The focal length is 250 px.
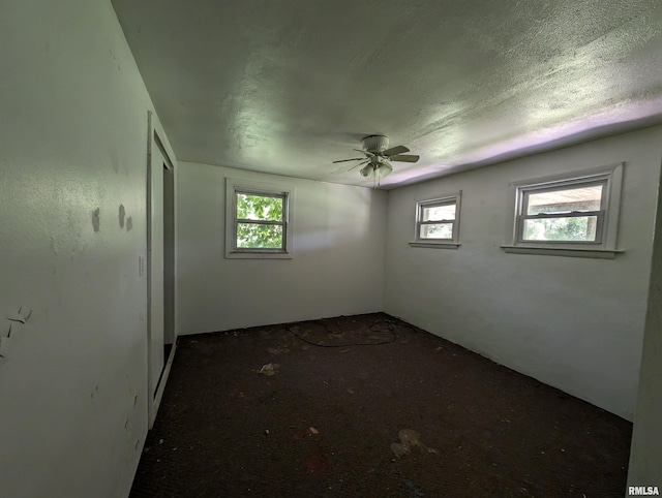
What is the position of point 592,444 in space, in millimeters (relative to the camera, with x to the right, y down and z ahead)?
(1883, 1413, 1794)

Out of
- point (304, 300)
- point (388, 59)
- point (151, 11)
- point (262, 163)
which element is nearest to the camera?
point (151, 11)

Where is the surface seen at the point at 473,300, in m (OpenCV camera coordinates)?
(1.84, 0.66, 3.22)

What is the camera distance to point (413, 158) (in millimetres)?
2420

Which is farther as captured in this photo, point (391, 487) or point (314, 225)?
point (314, 225)

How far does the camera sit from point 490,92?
163 cm

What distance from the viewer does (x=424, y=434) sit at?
1840 millimetres

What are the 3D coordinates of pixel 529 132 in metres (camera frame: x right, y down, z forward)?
(1.72, -1.01, 2.17)

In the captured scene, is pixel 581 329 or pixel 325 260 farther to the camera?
pixel 325 260

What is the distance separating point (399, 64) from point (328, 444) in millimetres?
2441

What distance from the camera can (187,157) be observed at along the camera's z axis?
3.10m

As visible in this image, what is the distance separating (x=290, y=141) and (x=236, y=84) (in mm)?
906

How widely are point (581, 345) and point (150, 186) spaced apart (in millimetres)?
3825

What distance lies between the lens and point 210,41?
1269 mm

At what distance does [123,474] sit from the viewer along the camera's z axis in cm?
123

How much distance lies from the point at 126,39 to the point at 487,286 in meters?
3.79

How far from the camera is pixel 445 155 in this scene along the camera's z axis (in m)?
2.81

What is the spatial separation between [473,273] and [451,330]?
2.89 ft

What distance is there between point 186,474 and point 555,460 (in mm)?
2357

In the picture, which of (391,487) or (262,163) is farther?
(262,163)

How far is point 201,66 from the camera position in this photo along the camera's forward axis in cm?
145

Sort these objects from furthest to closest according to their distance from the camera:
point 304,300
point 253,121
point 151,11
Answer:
point 304,300
point 253,121
point 151,11

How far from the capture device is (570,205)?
2.43m
